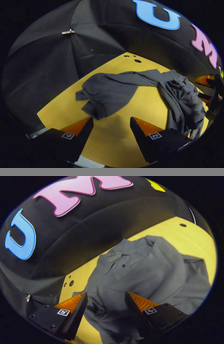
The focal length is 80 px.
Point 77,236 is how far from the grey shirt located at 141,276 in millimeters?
335 mm

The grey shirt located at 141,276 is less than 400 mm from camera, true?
yes

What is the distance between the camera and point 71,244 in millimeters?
334 mm

